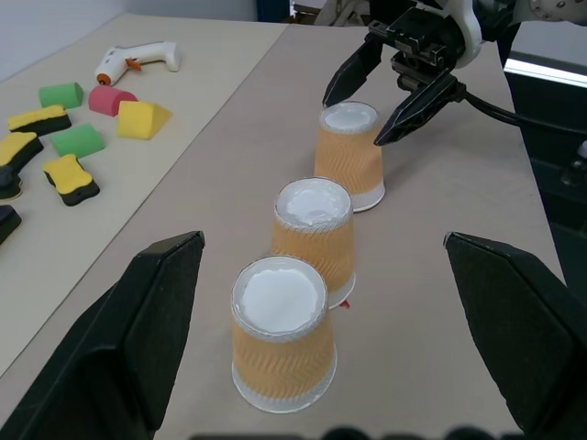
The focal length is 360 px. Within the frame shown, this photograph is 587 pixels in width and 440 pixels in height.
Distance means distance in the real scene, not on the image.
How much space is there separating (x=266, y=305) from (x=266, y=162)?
0.828 ft

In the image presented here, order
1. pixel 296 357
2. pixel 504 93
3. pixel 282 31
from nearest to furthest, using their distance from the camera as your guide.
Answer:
pixel 296 357 → pixel 504 93 → pixel 282 31

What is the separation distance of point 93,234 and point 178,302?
1.011 feet

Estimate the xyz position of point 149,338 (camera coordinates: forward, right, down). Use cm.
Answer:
(6.7, -2.7, 2.1)

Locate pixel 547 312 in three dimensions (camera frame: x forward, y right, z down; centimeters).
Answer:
(6.5, 4.6, 1.6)

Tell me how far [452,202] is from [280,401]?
9.90 inches

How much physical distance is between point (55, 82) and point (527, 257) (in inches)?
28.41

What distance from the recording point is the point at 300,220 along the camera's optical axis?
0.231 meters

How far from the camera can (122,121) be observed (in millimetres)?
458

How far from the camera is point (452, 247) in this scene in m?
0.098

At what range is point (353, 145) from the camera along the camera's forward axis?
311 mm

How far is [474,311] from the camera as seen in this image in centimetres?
8.8

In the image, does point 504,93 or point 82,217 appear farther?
point 504,93

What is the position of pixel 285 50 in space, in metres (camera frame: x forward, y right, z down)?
(0.651, -0.013, -0.315)

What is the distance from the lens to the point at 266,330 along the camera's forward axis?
0.178 metres

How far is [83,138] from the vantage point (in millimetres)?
429

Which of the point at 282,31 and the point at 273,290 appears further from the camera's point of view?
the point at 282,31

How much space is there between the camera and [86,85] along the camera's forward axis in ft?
1.896

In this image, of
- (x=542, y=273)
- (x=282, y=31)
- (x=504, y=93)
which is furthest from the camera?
(x=282, y=31)

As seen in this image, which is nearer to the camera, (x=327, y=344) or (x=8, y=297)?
(x=327, y=344)

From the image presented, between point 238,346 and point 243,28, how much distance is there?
736 mm

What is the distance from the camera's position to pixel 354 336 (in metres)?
0.260

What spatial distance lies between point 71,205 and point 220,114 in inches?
8.83
